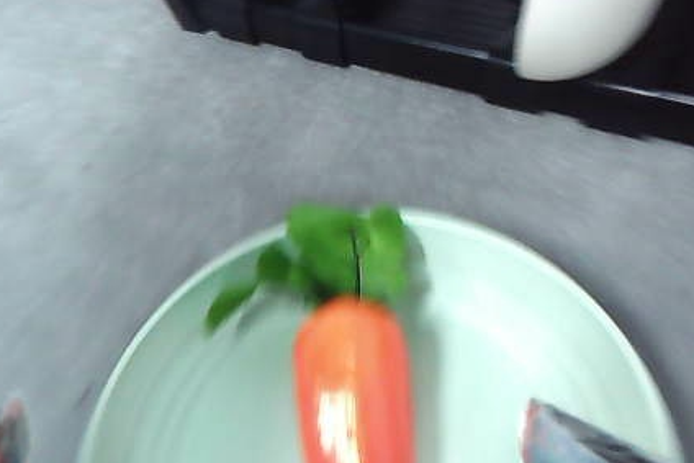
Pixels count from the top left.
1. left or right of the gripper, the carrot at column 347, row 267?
right
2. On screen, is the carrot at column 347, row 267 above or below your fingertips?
above
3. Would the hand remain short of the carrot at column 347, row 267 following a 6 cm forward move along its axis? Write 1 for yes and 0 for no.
1
